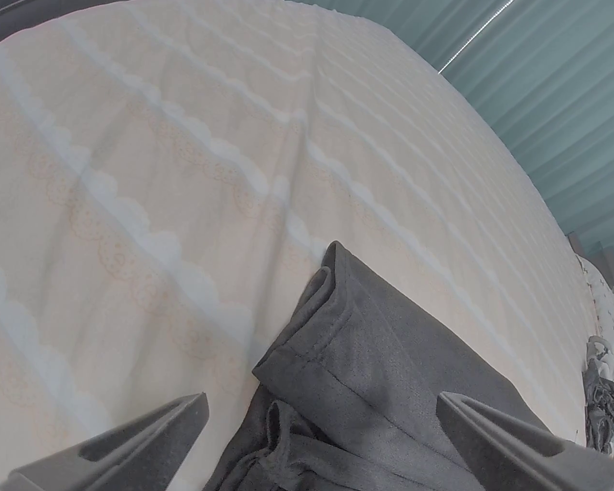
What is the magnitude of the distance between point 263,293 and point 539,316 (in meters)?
0.465

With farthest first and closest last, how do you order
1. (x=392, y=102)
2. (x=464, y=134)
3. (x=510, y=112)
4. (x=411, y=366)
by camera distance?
(x=510, y=112)
(x=464, y=134)
(x=392, y=102)
(x=411, y=366)

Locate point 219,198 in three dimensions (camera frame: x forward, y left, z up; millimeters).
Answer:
(147, 53, 29)

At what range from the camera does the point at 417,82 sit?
53.8cm

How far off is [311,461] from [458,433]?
0.068m

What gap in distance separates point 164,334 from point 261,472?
7.5 centimetres

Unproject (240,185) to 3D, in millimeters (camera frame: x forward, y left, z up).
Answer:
(158, 43, 39)

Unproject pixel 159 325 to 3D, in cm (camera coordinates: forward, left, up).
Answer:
(10.1, 6.8, -3.5)

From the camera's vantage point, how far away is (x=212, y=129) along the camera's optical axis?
6.78 inches

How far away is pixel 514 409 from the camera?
0.574 feet

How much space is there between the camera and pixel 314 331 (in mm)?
124

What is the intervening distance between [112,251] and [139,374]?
0.199 ft

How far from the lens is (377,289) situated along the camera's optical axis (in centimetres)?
16.2

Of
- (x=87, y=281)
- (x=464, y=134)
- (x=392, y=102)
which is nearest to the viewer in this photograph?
(x=87, y=281)

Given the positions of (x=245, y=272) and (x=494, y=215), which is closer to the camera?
(x=245, y=272)

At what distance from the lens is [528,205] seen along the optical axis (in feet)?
1.952

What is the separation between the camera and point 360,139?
0.834 feet

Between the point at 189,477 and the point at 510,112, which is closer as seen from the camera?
the point at 189,477

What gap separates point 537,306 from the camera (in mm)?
321

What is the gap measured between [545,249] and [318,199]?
2.404ft

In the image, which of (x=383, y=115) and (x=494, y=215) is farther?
(x=494, y=215)

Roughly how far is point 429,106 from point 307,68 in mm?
338

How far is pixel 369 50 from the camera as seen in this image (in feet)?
1.611
